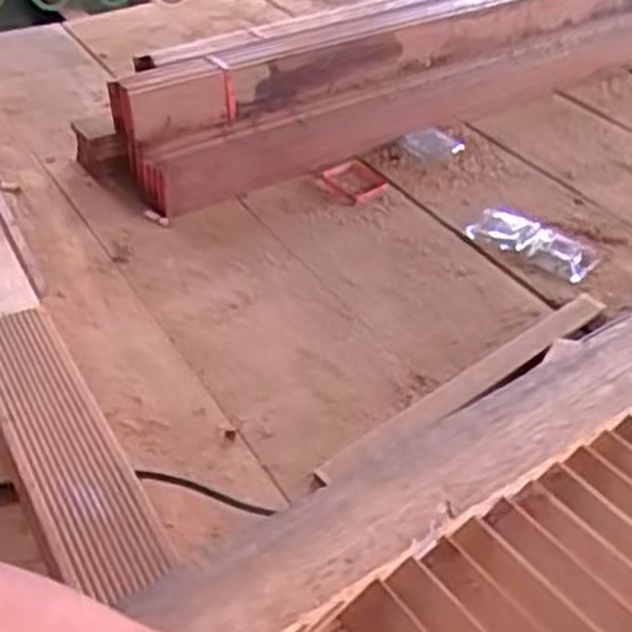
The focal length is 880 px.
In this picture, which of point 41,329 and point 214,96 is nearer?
point 41,329

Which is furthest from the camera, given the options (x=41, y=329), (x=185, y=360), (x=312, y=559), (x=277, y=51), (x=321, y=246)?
(x=277, y=51)

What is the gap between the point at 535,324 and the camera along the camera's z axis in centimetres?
93.4

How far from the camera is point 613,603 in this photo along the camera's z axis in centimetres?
50.1

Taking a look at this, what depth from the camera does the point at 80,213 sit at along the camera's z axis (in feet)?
3.519

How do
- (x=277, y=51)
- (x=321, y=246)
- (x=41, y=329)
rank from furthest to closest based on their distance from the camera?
(x=277, y=51) → (x=321, y=246) → (x=41, y=329)

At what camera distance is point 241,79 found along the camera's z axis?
3.569 ft

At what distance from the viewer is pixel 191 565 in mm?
477

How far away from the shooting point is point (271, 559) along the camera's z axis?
1.583 feet

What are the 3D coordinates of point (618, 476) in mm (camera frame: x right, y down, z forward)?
(190, 101, 572)

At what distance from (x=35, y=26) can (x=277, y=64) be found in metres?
0.584

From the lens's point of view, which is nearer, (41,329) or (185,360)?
(41,329)

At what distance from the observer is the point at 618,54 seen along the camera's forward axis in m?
1.385

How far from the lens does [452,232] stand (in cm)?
105.6

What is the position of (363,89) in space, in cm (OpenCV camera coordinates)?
(6.4, -30.6, 118.4)

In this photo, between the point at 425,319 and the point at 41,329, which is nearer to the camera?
the point at 41,329

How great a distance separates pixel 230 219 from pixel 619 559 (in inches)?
25.77

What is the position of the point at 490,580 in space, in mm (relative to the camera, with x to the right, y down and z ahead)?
(97, 148, 507)

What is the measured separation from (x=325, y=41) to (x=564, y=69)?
0.369 metres

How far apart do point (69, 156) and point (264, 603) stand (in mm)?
833

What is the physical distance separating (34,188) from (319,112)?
14.97 inches

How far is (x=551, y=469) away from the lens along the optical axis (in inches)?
22.05

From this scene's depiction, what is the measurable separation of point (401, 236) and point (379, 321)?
16.7 centimetres
